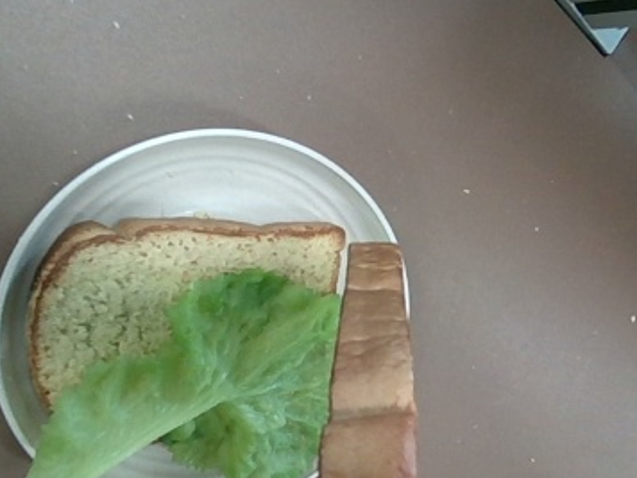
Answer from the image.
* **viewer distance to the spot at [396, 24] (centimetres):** 37.1
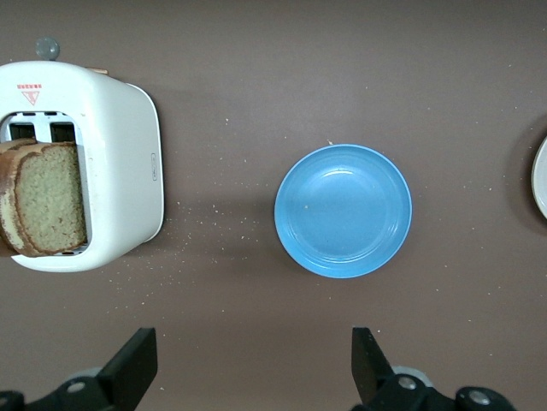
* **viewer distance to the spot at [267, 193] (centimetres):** 50.3
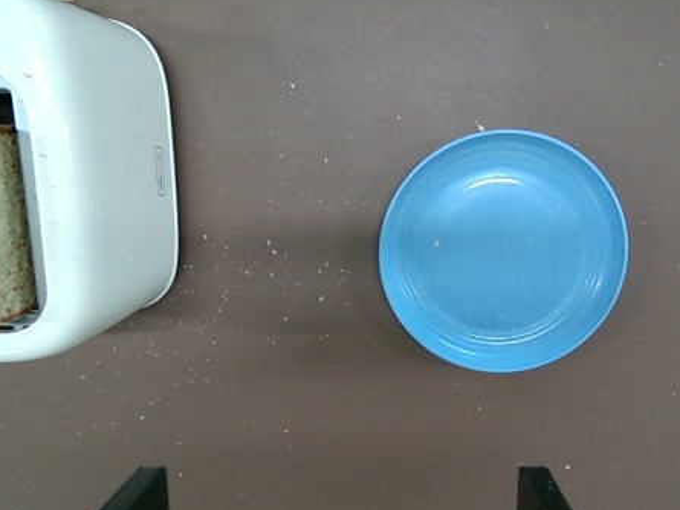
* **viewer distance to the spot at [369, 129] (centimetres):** 48.2
